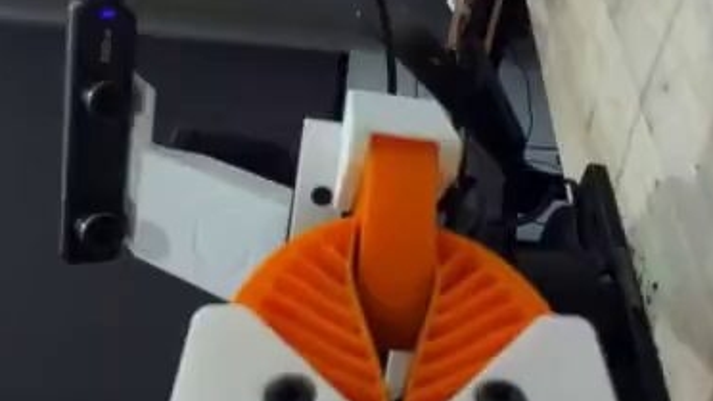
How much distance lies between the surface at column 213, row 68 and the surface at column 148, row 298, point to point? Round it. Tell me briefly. Looks like 1.3 m.
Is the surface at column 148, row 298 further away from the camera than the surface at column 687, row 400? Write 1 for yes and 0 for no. 1
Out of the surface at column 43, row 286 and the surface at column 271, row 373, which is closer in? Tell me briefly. Looks like the surface at column 271, row 373.
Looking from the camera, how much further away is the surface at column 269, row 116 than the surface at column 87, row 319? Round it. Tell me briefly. 0.8 m more distance.
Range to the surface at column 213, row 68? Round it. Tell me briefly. Around 3.3 m.
